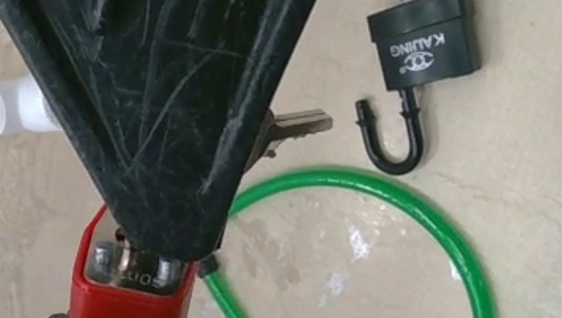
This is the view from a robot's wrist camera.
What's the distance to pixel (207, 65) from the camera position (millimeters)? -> Its depth is about 84 mm.
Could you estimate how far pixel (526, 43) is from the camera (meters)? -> I'd estimate 0.406 m.
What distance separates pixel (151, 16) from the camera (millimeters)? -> Roughly 81 mm from the viewpoint.
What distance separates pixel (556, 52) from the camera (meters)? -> Close to 0.398 m.
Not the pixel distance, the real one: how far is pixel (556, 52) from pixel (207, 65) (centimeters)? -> It's about 35.2 cm.
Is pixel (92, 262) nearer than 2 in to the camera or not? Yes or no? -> no
